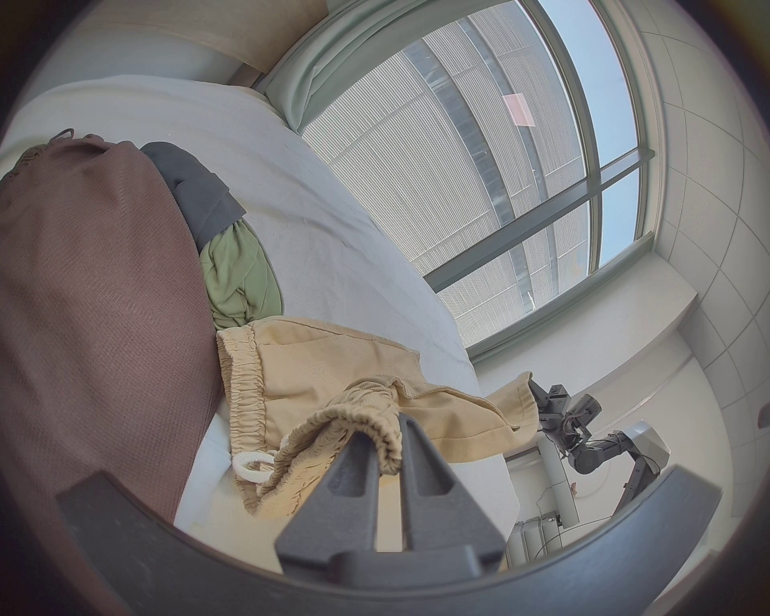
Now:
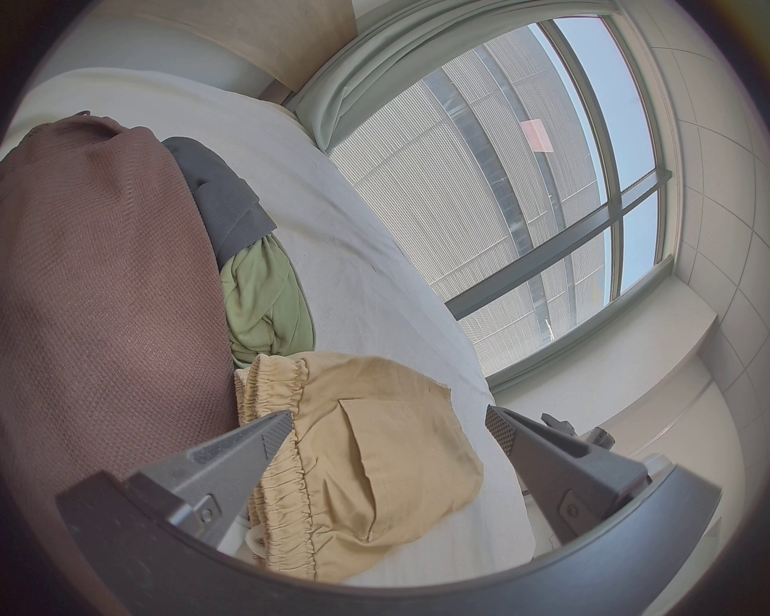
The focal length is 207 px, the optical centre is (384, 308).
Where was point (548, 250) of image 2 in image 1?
[529, 221]
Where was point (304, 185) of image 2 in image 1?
[277, 166]
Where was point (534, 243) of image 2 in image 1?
[516, 215]
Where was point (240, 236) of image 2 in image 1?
[214, 223]
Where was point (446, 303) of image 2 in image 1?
[426, 276]
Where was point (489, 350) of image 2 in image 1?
[471, 321]
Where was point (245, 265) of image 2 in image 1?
[220, 248]
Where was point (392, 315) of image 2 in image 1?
[364, 286]
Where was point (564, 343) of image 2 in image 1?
[546, 315]
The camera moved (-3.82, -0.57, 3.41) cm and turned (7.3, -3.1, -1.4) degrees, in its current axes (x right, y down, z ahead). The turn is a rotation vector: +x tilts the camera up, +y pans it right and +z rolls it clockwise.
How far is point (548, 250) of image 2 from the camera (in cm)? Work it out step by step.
Same point in image 1: (529, 221)
Lens distortion: too large to triangulate
Depth: about 115.9 cm
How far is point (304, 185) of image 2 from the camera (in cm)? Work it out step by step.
Same point in image 1: (277, 166)
Lens distortion: too large to triangulate
Depth: about 39.6 cm
